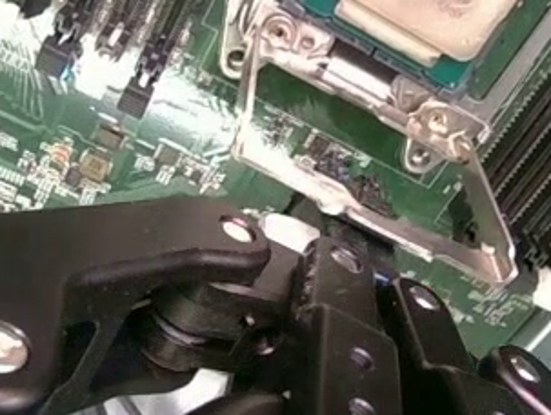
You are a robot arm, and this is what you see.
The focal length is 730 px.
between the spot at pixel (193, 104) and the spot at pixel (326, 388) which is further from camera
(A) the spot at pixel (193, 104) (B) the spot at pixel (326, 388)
(A) the spot at pixel (193, 104)
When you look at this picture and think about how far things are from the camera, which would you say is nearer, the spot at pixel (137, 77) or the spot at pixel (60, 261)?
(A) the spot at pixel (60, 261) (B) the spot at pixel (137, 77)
(A) the spot at pixel (60, 261)
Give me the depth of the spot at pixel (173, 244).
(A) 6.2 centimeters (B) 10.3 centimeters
(B) 10.3 centimeters
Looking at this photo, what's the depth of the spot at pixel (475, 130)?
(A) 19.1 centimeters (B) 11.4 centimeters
(A) 19.1 centimeters
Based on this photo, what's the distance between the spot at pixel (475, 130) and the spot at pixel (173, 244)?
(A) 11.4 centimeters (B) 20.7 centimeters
(A) 11.4 centimeters
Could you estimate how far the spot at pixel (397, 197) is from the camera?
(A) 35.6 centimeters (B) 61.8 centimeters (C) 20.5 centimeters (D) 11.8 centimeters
(C) 20.5 centimeters
